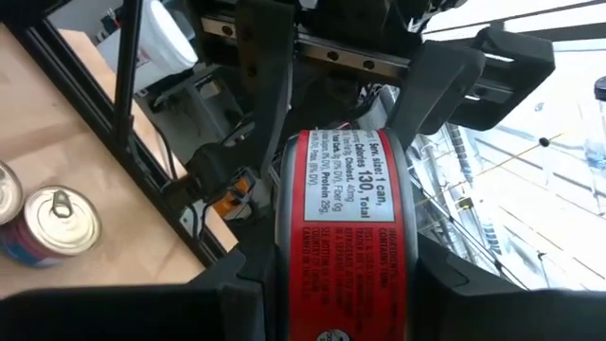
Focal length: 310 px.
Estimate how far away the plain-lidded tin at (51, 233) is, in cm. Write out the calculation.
Physical span ≈ 7.4 cm
Opposite edges: (32, 195), (64, 258)
Apparent span = sqrt((64 - 32)^2 + (258 - 195)^2) = 71 px
Depth = focal length * physical span / apparent span = 310 * 7.4 / 71 = 32.3 cm
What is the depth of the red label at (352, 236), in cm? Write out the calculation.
Physical span ≈ 2.7 cm
Opposite edges: (292, 236), (403, 236)
Apparent span = 403 - 292 = 111 px
Depth = focal length * physical span / apparent span = 310 * 2.7 / 111 = 7.5 cm
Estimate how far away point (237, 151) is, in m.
0.537
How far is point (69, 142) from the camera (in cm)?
45.0
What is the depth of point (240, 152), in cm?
53.7
